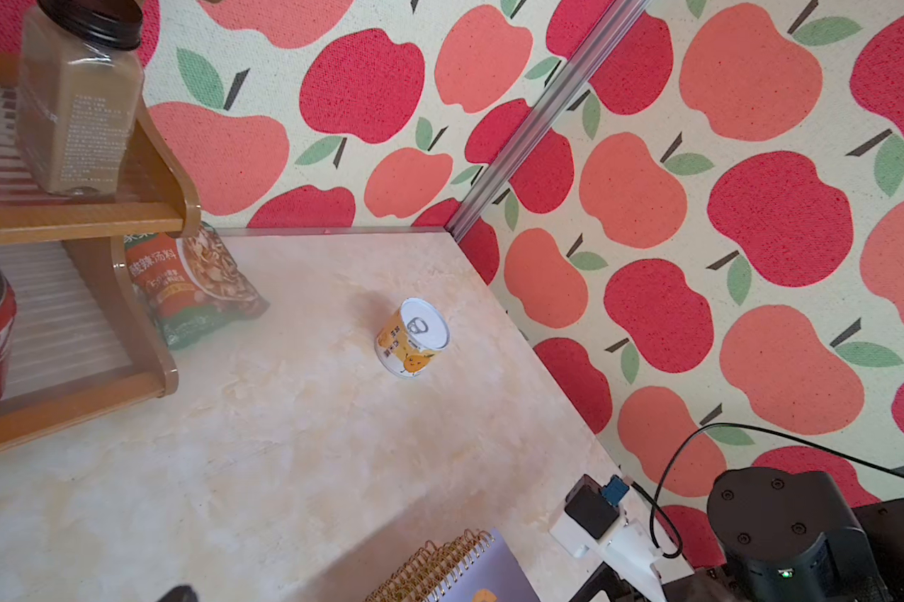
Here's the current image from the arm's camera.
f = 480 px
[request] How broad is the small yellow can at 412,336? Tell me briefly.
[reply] Side to side, the width of the small yellow can at 412,336 is about 9.3cm.
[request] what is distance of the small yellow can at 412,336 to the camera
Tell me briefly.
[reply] Looking through the camera, the small yellow can at 412,336 is about 55.9cm away.
